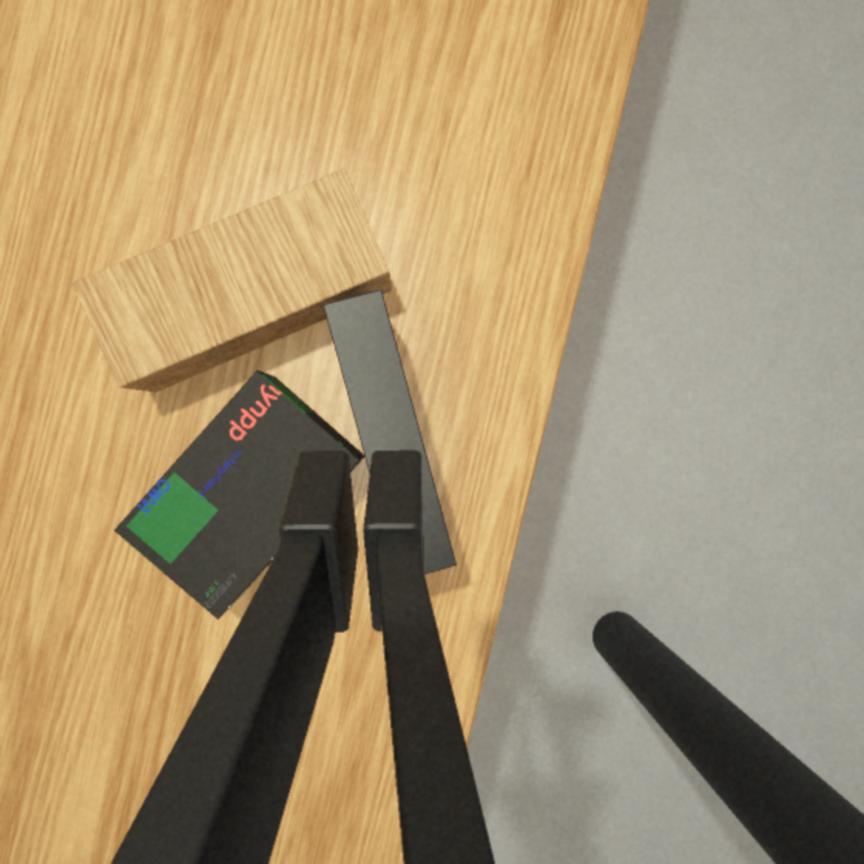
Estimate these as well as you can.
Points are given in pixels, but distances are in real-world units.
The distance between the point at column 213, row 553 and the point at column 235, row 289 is 0.164 m.
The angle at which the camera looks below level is 88°.
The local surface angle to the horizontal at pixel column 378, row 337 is 0°.
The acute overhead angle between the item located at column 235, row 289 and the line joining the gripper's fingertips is 23°.
